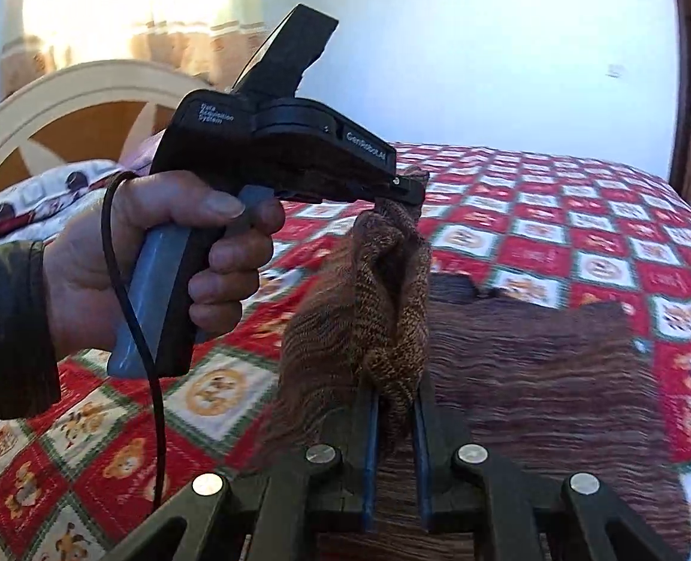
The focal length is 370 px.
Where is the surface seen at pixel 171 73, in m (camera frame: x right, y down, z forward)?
(-0.823, -0.926, 1.350)

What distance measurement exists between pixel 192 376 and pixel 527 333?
0.286 meters

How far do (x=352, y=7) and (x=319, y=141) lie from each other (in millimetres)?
2480

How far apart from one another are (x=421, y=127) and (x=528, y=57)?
0.812m

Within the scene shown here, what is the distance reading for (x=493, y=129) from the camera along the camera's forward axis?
1.928 m

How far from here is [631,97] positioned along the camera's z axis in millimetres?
1434

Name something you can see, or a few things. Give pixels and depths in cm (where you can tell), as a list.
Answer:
- brown knitted garment (537, 369): 24.4 cm
- round headboard (28, 112)

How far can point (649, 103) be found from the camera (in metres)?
1.387

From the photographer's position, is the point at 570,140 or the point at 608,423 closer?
the point at 608,423

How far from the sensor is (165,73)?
4.353 feet

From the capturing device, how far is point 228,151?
0.488 ft

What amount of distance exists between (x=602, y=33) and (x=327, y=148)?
2303 millimetres

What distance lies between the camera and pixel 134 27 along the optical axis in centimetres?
113.2

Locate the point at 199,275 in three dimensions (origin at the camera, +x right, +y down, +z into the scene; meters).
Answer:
(-0.071, -0.003, 0.168)

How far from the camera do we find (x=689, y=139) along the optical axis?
49.53 inches

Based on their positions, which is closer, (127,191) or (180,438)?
(127,191)

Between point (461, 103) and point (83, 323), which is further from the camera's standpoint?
point (461, 103)

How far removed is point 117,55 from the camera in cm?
112.8
